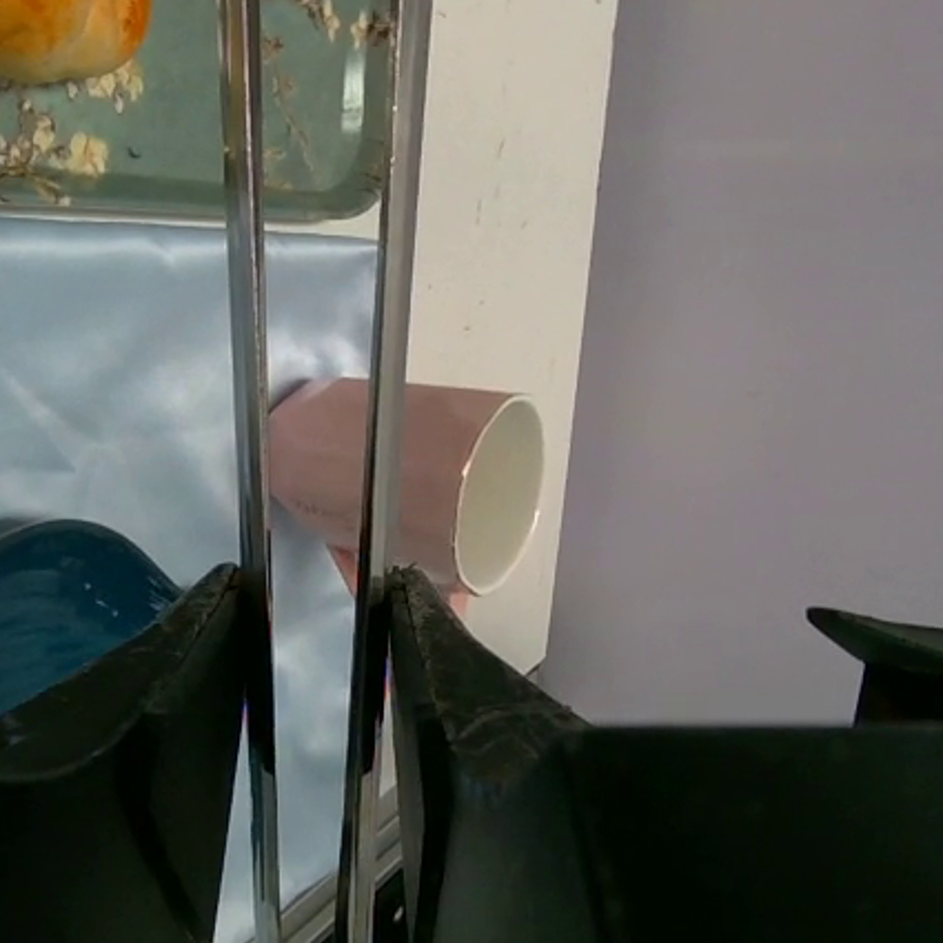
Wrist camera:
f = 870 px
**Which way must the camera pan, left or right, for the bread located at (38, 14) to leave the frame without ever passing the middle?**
right

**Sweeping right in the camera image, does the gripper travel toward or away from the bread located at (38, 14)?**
away from

